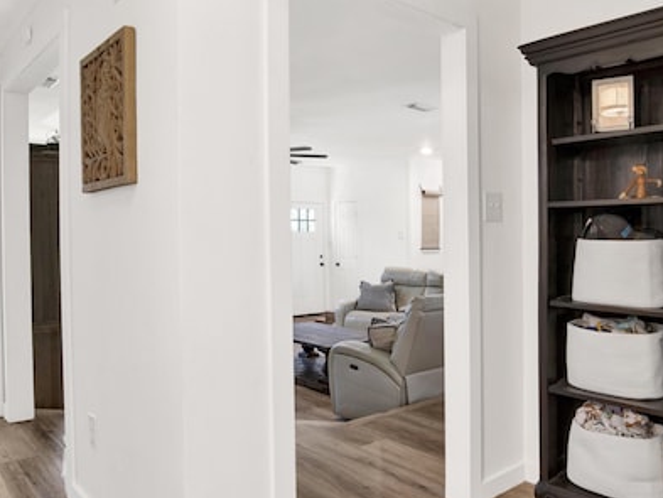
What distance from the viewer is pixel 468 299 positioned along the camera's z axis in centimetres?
249

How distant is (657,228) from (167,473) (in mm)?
1992

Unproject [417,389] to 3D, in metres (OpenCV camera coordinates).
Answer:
(0.59, 0.96, 4.14)

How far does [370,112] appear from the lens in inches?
237

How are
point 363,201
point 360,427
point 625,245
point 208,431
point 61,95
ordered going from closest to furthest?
point 208,431, point 625,245, point 61,95, point 360,427, point 363,201

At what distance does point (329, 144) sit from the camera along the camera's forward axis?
792 centimetres

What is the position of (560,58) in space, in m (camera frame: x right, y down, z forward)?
(0.88, -0.73, 2.28)

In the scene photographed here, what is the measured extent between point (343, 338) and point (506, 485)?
3330 millimetres

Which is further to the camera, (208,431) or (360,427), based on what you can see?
(360,427)

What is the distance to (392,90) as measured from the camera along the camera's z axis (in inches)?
201

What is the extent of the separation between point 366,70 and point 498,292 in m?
2.39

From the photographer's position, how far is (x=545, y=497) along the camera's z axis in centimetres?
230

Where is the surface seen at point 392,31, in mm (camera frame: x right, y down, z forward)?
(363, -1284, 3575)

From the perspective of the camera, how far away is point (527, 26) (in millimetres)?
2772

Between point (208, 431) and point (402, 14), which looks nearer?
point (208, 431)

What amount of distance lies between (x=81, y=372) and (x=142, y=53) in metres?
1.30

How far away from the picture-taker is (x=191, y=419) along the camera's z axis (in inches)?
68.6

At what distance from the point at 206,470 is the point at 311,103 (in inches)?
169

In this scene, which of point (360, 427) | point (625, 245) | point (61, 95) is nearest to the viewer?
point (625, 245)

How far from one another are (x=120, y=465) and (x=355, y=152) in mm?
7016

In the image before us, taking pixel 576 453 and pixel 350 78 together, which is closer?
pixel 576 453

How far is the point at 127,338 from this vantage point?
2070 millimetres

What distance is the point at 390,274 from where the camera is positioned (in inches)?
314
